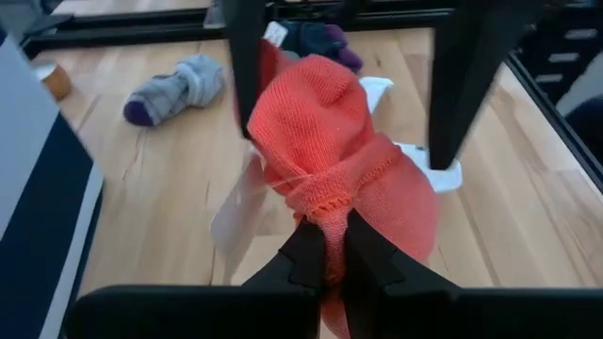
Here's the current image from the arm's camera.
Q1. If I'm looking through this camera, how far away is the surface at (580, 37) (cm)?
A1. Close to 50.4 cm.

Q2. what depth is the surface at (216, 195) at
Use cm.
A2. Roughly 31.6 cm from the viewpoint.

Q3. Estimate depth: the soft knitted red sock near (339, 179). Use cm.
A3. 9.5 cm.

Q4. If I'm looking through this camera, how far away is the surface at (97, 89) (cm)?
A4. About 43.0 cm from the camera.

